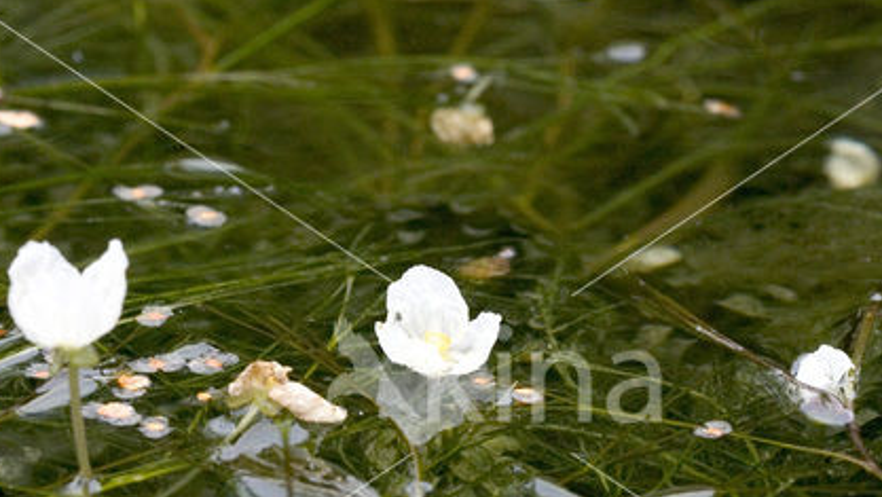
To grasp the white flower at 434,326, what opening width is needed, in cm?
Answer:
1.7 centimeters
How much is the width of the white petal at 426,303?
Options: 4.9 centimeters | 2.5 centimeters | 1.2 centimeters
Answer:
1.2 centimeters
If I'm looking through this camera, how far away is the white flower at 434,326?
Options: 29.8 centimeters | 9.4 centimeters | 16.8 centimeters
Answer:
29.8 centimeters
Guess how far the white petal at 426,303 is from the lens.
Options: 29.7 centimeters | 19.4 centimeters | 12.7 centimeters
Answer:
29.7 centimeters
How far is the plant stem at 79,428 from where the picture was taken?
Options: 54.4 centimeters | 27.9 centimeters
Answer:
27.9 centimeters
